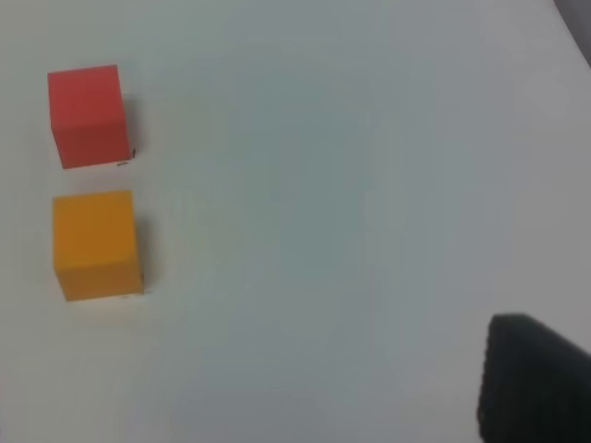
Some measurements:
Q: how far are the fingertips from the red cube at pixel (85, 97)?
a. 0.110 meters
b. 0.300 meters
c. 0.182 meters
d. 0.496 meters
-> b
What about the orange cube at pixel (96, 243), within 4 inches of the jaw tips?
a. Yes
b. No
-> b
